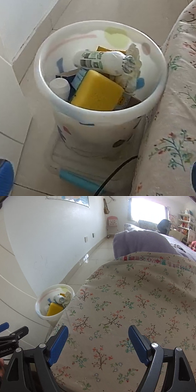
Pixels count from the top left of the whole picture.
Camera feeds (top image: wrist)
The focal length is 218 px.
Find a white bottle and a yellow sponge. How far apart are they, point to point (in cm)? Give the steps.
White bottle: at (102, 61), depth ≈ 32.1 cm
Yellow sponge: at (97, 91), depth ≈ 30.8 cm
Difference across the image ≈ 4.6 cm
Depth difference = 32.1 - 30.8 = 1.3 cm
Total distance = √(difference across the image² + depth difference²) = √(4.6² + 1.3²) = 4.8 cm
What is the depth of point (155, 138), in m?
0.230
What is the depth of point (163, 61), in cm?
30.3
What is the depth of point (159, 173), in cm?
19.8
